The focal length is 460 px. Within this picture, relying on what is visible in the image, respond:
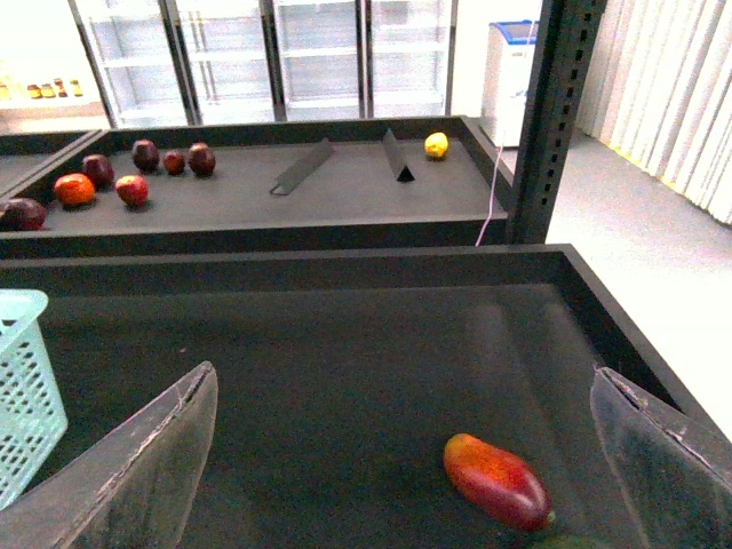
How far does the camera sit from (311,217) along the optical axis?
41.17 inches

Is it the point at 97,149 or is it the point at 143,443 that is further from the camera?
the point at 97,149

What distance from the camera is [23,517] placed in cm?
5.9

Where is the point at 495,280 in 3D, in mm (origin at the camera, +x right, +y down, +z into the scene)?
(237, 1, 832)

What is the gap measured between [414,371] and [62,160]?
1.074 metres

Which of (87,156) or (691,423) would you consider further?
(87,156)

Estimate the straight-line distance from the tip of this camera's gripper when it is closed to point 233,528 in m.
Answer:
0.464

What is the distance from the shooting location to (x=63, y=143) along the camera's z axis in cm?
141.0

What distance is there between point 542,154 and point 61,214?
3.506 feet

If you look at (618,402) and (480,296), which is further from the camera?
(480,296)

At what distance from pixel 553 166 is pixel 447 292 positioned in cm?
27.6

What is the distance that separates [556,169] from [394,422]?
0.493 metres

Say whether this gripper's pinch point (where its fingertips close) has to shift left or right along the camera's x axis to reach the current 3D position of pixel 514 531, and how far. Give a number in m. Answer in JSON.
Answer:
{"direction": "right", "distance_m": 0.142}

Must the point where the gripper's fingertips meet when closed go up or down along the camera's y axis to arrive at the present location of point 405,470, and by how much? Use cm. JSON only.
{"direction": "down", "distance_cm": 19.7}

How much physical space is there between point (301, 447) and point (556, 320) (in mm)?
466

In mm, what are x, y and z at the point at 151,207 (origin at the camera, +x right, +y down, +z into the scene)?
(-520, -176, 1098)

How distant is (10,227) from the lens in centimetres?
96.6

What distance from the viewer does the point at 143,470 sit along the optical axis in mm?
71

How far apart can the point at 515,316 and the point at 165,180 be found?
3.247 ft

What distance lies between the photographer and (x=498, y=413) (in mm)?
593

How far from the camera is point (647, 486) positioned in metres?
0.083

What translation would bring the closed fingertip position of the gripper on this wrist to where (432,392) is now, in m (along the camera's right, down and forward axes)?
(0.084, 0.133, 0.527)

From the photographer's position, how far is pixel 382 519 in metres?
0.474

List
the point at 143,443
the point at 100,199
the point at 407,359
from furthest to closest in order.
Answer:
1. the point at 100,199
2. the point at 407,359
3. the point at 143,443

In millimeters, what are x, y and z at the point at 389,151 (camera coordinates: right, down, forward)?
(69, -386, 1365)

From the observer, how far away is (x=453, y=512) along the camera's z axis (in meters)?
0.476

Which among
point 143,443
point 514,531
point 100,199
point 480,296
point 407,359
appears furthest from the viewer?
point 100,199
